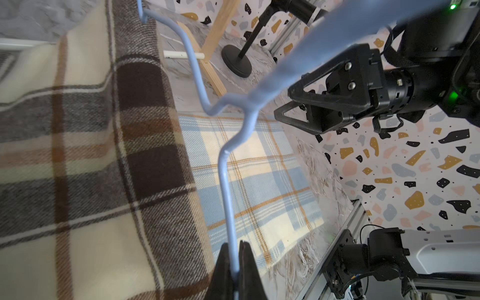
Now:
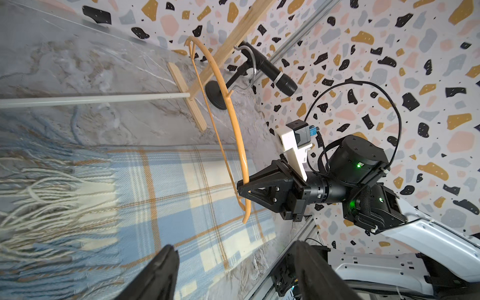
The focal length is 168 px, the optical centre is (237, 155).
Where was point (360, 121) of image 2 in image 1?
hidden
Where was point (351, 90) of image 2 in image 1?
hidden
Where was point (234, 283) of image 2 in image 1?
[280, 282]
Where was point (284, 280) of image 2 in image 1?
[340, 278]
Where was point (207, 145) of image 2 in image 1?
[228, 113]
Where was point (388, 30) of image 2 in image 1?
out of view
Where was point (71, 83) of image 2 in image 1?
[60, 33]
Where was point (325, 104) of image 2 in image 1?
hidden
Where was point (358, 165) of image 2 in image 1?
moved
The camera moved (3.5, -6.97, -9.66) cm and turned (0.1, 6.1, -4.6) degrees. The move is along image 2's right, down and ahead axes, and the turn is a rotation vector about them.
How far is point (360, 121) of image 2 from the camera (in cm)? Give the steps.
In image 1: hidden, so can't triangulate
Depth by eye: about 65.8 cm
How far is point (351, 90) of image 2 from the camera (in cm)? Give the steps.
In image 1: hidden, so can't triangulate
Depth by eye: about 66.3 cm
